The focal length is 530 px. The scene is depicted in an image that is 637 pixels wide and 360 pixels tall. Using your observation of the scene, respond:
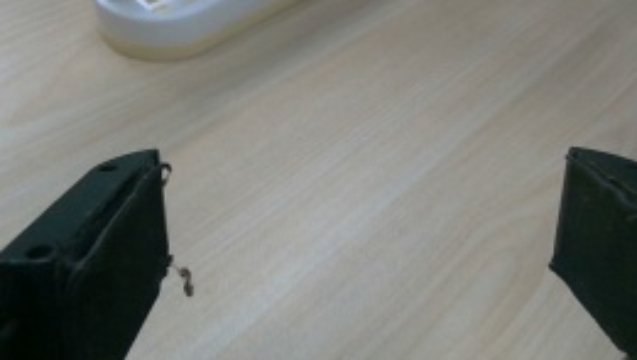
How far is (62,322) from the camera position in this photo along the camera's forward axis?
62 mm

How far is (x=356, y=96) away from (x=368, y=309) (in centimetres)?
10.5

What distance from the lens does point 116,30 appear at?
0.786ft

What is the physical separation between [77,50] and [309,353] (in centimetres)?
18.0

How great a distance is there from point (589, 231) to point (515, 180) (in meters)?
0.15

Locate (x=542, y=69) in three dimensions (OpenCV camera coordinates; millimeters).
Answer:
(119, -59, 277)

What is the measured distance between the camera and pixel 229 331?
17.5 cm

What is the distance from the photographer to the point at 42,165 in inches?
8.19

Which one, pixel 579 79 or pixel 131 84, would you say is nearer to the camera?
pixel 131 84

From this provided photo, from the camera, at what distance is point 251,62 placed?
0.842 ft

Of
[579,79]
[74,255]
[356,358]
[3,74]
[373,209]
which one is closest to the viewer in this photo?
[74,255]

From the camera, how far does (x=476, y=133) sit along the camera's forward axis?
24.1 centimetres

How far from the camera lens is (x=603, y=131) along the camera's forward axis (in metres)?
0.25

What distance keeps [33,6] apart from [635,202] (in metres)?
0.29

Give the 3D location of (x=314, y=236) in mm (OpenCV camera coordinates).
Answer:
(-1, 21, 199)

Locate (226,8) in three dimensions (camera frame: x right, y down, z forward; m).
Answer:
(-0.044, -0.082, 0.250)

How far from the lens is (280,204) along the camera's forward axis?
0.21 m

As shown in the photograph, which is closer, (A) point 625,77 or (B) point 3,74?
(B) point 3,74

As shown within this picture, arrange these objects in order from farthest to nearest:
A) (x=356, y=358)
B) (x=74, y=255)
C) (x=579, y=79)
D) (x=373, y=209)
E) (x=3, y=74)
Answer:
(x=579, y=79) > (x=3, y=74) > (x=373, y=209) > (x=356, y=358) > (x=74, y=255)

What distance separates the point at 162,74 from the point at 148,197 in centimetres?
17.9

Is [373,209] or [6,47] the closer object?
[373,209]

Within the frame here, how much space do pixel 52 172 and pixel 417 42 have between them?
0.611 ft

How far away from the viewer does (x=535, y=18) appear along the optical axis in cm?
30.6
